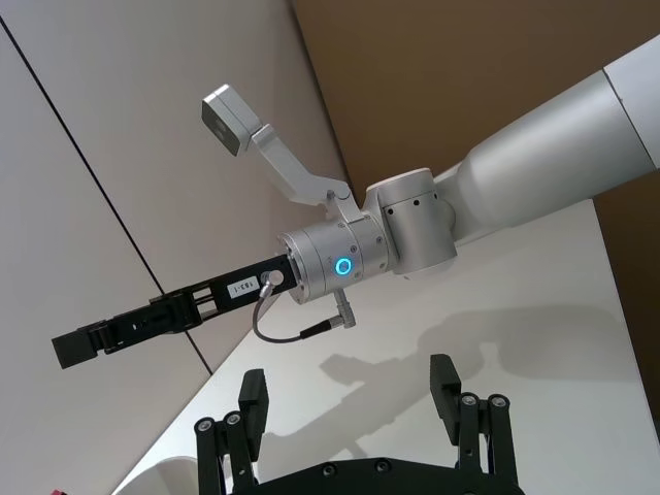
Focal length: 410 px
If I'm looking through this camera, how far away is the brown panel at [465, 71]?
Options: 74.3 cm | 37.1 cm
-> 74.3 cm
For this image, determine the depth of the surface at [165, 351].
Options: 52.7 cm | 152.6 cm | 89.7 cm | 259.8 cm
-> 52.7 cm
What's the z-distance of the surface at [538, 255] from the camera?
Options: 61.1 cm | 36.4 cm
-> 61.1 cm
Between the surface at [199, 19] and the brown panel at [465, 71], what's the distance?
Options: 46.7 cm | 145.5 cm | 82.5 cm
-> 46.7 cm
What's the length of the vector from the surface at [342, 375] to the surface at [165, 351]?
Options: 23.3 cm | 38.2 cm
-> 23.3 cm
Please tell me the depth of the surface at [634, 35] as seen from the camera.
Options: 32.1 cm | 233.9 cm | 120.6 cm | 62.2 cm
-> 62.2 cm
